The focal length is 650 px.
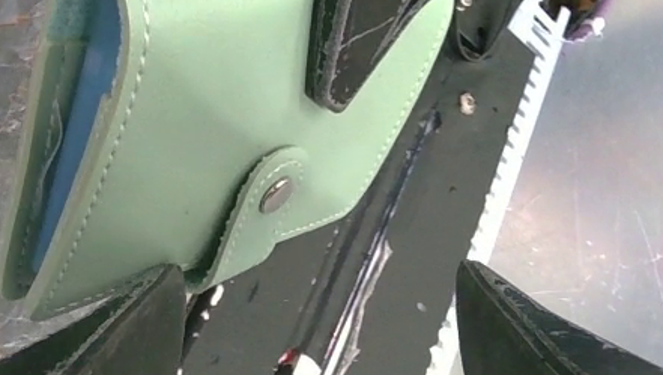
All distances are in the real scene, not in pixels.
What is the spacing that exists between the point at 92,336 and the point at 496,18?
316mm

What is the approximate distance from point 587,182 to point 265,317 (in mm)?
228

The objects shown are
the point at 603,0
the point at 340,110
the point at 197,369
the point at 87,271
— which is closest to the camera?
the point at 87,271

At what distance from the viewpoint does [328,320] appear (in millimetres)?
288

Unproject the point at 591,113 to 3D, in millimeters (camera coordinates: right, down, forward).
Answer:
(163, -46, 408)

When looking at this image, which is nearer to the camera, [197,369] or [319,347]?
[197,369]

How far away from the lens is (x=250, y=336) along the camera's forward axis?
0.27 metres

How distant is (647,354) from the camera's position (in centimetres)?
40.5

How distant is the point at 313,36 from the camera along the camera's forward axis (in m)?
0.13

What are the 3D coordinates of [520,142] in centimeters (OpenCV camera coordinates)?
(10.7, -2.5, 36.8)

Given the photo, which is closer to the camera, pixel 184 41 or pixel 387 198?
pixel 184 41

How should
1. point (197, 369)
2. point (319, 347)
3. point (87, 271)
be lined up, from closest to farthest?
point (87, 271) < point (197, 369) < point (319, 347)

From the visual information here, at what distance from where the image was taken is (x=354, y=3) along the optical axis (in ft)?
0.40

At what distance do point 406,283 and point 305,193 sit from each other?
0.537ft

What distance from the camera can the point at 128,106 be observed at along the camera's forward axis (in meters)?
0.10

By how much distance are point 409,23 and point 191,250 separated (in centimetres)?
6.8

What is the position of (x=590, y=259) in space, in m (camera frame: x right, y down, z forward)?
(0.154, 0.043, 0.388)

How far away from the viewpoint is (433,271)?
32.1 cm

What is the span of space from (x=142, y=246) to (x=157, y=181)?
0.02 m

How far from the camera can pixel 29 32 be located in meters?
0.24

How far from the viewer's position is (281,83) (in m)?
0.13

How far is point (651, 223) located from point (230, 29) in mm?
396

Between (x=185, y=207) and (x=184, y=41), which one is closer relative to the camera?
(x=184, y=41)
